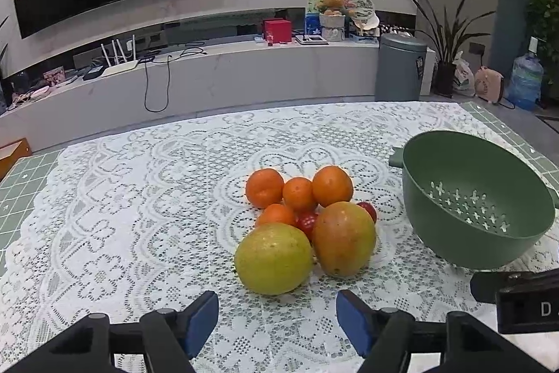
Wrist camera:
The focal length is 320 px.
Q1. Would swinging the camera left bring the green colander closer to the middle of the image?
A1. no

Q2. Suppose I flip the picture like a mirror. Where does the green colander land relative to the yellow-green round fruit @ (274, 257): left or right?
A2. left

Q3. Is it false that the green colander is smaller than the yellow-green round fruit @ (274, 257) in real life?
A3. yes

Q4. Which one would be too big for the other's tight-fitting case, the green colander or the yellow-green round fruit @ (274, 257)?
A4. the green colander

